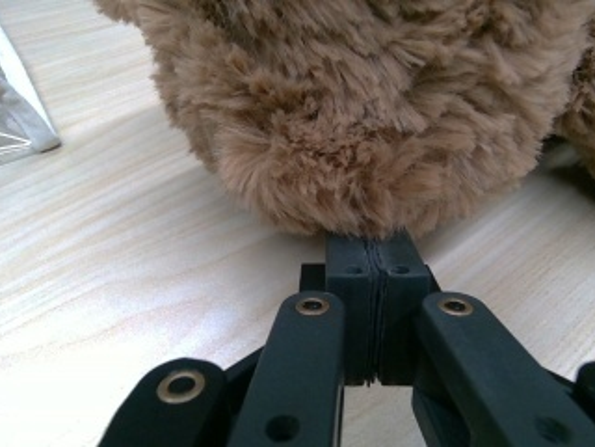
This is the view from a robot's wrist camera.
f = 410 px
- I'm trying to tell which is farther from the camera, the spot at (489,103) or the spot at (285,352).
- the spot at (489,103)
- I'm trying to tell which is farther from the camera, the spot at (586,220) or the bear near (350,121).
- the spot at (586,220)
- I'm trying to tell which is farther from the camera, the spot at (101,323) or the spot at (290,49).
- the spot at (101,323)
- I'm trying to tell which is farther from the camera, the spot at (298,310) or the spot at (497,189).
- the spot at (497,189)
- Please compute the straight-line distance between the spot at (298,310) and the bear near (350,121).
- approximately 5.4 cm
